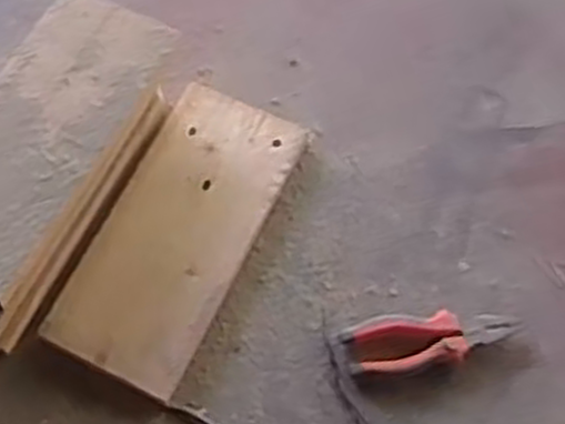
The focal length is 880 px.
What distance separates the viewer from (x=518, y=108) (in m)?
0.99

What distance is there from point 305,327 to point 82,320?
216mm

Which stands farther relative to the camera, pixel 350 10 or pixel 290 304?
pixel 350 10

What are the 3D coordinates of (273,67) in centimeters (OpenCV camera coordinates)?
(-1.2, -16.6, 101.2)

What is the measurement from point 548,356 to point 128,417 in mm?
394

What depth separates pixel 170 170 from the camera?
0.92 meters

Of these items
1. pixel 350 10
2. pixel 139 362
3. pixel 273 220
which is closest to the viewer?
pixel 139 362

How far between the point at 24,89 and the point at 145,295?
0.774ft

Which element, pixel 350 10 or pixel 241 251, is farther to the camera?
pixel 350 10

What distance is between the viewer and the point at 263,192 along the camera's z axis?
2.987 feet

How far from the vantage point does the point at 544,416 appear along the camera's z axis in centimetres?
83.4

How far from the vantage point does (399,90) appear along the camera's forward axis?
0.99 meters

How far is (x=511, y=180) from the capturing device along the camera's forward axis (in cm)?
94.9

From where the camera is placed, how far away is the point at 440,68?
1.00 meters

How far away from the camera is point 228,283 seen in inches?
34.05

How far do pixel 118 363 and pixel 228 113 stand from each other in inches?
11.60

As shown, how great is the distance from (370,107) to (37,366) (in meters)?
0.45

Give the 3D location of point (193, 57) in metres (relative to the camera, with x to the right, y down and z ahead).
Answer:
(-0.103, -0.179, 1.008)

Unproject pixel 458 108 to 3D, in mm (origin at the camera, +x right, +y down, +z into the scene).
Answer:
(185, -112, 989)

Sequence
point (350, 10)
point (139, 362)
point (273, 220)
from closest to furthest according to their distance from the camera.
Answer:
point (139, 362)
point (273, 220)
point (350, 10)

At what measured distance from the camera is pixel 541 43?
101.5 cm

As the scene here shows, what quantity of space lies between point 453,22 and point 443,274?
0.30 meters
